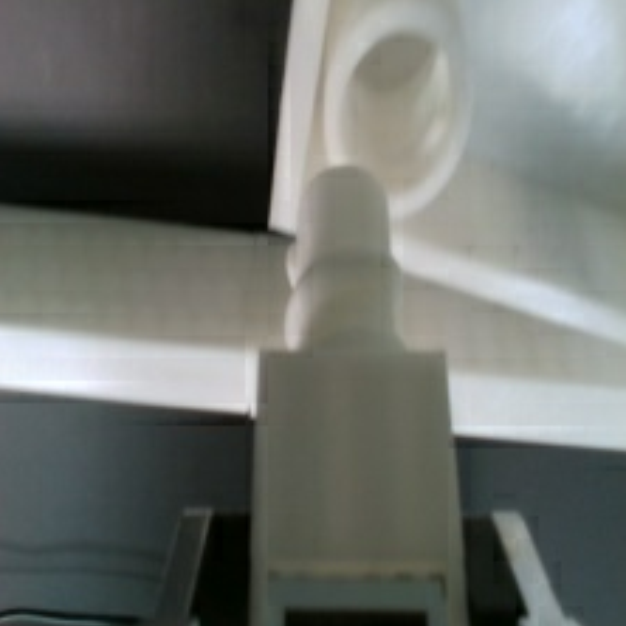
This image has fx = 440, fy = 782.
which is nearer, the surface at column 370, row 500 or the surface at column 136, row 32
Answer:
Should be the surface at column 370, row 500.
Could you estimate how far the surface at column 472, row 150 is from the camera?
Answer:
The camera is 13.5 cm from the surface at column 472, row 150.
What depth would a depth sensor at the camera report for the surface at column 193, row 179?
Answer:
Maybe 15.2 cm.
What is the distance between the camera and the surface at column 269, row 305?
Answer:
I'd say 15.2 cm.
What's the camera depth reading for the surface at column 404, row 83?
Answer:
About 12.3 cm.
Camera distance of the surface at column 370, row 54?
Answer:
Approximately 12.1 cm.
